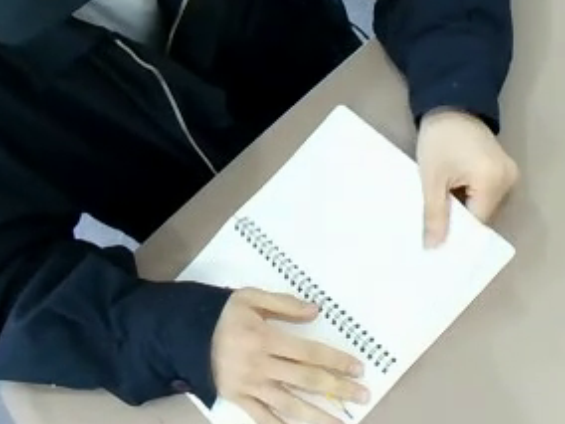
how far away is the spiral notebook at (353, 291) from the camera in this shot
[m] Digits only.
0.597
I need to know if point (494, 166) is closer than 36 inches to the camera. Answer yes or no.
Yes.
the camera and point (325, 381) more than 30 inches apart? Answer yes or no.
No.
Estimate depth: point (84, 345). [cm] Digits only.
59.6
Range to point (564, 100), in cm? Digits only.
59.5
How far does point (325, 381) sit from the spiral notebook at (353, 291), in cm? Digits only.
8.0
